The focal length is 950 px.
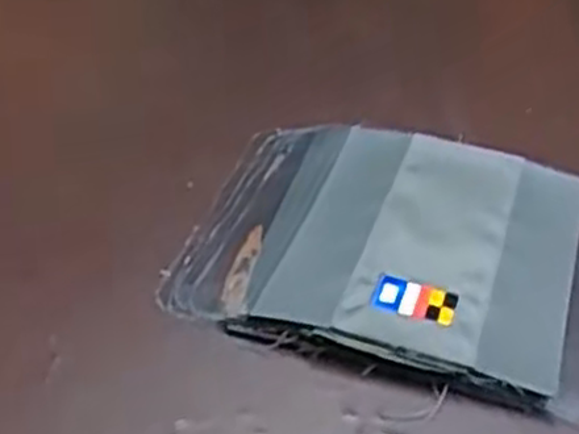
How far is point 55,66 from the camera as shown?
1224 mm

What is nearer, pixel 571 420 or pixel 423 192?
pixel 571 420

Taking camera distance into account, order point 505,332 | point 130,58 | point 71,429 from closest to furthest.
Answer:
point 71,429, point 505,332, point 130,58

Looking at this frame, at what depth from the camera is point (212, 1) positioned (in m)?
1.205

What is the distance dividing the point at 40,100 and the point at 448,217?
72.7 centimetres

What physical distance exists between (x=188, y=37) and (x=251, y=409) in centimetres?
79.4

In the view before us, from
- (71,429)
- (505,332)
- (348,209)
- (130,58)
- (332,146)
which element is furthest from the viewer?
(130,58)

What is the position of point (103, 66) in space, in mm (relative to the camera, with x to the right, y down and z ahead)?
(-249, -201, 1261)

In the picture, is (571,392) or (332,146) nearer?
(571,392)

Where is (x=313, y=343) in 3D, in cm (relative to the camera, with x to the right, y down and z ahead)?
(1.4, 7.2, 53.8)

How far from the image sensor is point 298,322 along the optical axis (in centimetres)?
54.3

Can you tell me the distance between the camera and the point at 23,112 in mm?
1218

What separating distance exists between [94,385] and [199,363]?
60 mm

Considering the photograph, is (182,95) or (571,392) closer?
(571,392)

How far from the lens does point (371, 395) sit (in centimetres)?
51.8

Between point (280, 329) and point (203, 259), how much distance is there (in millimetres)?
87

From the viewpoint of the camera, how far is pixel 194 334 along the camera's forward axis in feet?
1.824

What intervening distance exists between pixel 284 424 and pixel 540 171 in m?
0.287

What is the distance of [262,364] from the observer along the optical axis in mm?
535

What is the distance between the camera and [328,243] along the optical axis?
0.606 metres

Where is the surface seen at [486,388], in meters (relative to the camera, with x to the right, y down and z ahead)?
(0.107, 0.094, 0.515)

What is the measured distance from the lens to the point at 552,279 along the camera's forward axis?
59.4 cm

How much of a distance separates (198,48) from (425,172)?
631mm
